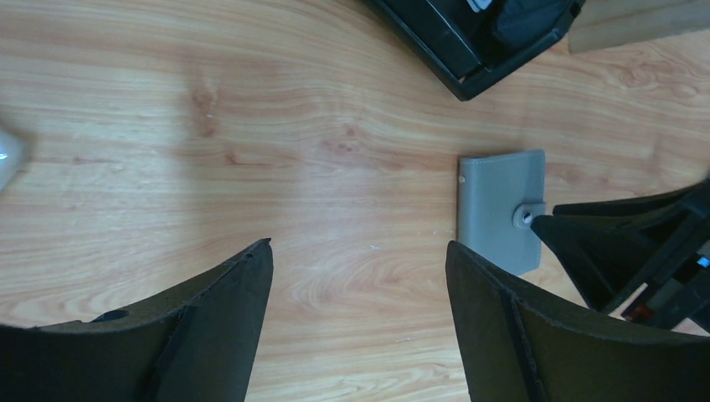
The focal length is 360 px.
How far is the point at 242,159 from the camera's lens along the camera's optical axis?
0.219 metres

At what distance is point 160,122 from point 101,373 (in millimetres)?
178

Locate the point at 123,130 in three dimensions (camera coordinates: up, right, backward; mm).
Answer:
(40, -128, -192)

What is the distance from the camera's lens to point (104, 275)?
0.202 meters

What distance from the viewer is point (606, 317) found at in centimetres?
7.8

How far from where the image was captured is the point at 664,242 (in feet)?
0.612

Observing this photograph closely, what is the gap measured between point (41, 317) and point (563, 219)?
32.0 centimetres

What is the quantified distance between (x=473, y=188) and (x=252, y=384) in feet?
0.700

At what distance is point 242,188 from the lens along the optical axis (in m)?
0.223

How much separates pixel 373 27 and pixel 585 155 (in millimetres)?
238

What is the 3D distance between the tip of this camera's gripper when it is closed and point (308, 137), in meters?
0.108

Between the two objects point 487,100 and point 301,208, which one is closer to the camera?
point 301,208

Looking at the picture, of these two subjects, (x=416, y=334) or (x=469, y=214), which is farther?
(x=416, y=334)

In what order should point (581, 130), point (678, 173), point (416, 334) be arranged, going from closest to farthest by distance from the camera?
point (416, 334)
point (581, 130)
point (678, 173)

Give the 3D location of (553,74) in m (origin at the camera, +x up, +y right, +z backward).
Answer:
(0.110, 0.162, -0.303)

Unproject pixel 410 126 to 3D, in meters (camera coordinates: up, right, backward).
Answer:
(0.056, 0.035, -0.260)

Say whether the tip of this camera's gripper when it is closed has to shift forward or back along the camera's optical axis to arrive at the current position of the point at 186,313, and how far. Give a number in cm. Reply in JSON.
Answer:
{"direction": "back", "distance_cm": 7.4}

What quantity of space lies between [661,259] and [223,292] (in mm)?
209

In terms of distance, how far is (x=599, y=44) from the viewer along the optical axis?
28.1 cm

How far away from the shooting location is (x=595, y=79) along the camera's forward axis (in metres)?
0.323

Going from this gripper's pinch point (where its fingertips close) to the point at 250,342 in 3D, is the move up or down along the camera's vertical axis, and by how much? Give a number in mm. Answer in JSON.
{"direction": "down", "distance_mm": 28}

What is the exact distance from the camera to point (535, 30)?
20.5 centimetres

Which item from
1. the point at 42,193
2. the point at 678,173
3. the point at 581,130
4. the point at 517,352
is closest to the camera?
the point at 517,352

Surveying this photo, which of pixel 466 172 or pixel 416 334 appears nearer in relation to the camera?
pixel 466 172

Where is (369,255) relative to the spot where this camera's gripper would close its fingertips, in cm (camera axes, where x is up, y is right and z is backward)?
(-2.0, 0.7, -11.8)

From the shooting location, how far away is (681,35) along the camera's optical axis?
358mm

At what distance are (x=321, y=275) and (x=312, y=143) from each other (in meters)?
0.092
